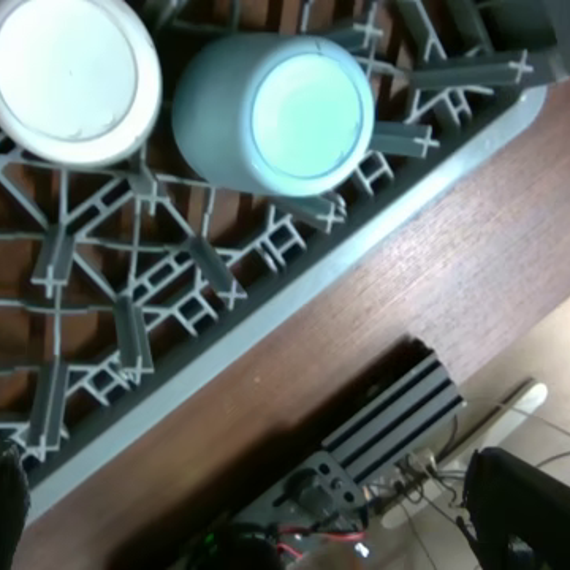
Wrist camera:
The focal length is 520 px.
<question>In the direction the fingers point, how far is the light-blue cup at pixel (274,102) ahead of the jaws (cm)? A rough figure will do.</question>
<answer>Approximately 12 centimetres</answer>
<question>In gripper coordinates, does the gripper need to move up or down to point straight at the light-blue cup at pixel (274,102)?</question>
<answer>Up</answer>
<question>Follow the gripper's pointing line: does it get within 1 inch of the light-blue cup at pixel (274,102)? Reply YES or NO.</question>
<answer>NO</answer>
